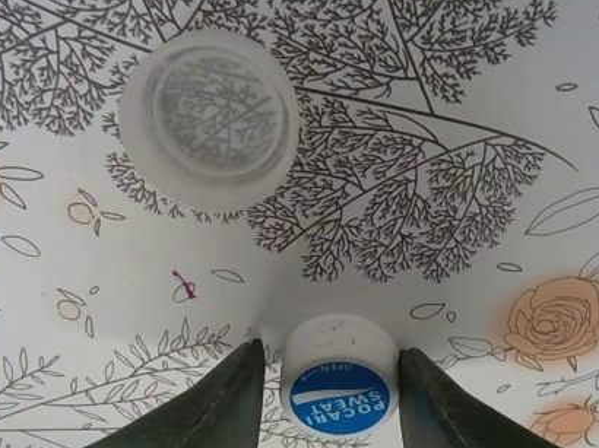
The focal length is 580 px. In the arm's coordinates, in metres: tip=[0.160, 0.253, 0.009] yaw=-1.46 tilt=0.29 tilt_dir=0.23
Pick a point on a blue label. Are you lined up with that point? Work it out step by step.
Blue label: at (338, 396)
Spot straight below the gripper: (329, 357)
Gap right in the image ~ 0.003 m
Gap up in the image ~ 0.000 m
Image right, in the arm's axes = (cos(yaw), sin(yaw)) = (cos(-1.46), sin(-1.46)) = (0.111, -0.994)
Image up, in the arm's axes = (-sin(yaw), cos(yaw)) = (0.994, 0.111)
Move = gap right * image right + gap up * image up = 0.003 * (0.111, -0.994) + 0.000 * (0.994, 0.111) = (0.000, -0.003) m
New position = tip + move = (0.160, 0.253) + (0.000, -0.003) = (0.160, 0.250) m
Distance to move = sqrt(0.000**2 + (-0.003)**2) = 0.003 m
Lined up (within 0.02 m)? 0.003 < 0.02, so yes
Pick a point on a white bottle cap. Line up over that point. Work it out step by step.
White bottle cap: at (341, 358)
Spot straight below the gripper: (329, 357)
Gap right in the image ~ 0.004 m
Gap up in the image ~ 0.010 m
Image right, in the arm's axes = (cos(yaw), sin(yaw)) = (cos(-1.46), sin(-1.46)) = (0.111, -0.994)
Image up, in the arm's axes = (-sin(yaw), cos(yaw)) = (0.994, 0.111)
Move = gap right * image right + gap up * image up = 0.004 * (0.111, -0.994) + 0.010 * (0.994, 0.111) = (0.010, -0.003) m
New position = tip + move = (0.160, 0.253) + (0.010, -0.003) = (0.170, 0.250) m
Distance to move = sqrt(0.010**2 + (-0.003)**2) = 0.010 m
Already lined up (within 0.02 m)? 0.010 < 0.02, so yes
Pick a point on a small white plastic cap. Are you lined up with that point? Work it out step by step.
Small white plastic cap: at (208, 107)
Spot straight below the gripper: (329, 357)
Gap right in the image ~ -0.024 m
Gap up in the image ~ 0.065 m
Image right, in the arm's axes = (cos(yaw), sin(yaw)) = (cos(-1.46), sin(-1.46)) = (0.111, -0.994)
Image up, in the arm's axes = (-sin(yaw), cos(yaw)) = (0.994, 0.111)
Move = gap right * image right + gap up * image up = -0.024 * (0.111, -0.994) + 0.065 * (0.994, 0.111) = (0.062, 0.031) m
New position = tip + move = (0.160, 0.253) + (0.062, 0.031) = (0.222, 0.284) m
Distance to move = sqrt(0.062**2 + 0.031**2) = 0.069 m
Lined up (within 0.02 m)? 0.069 >= 0.02, so no
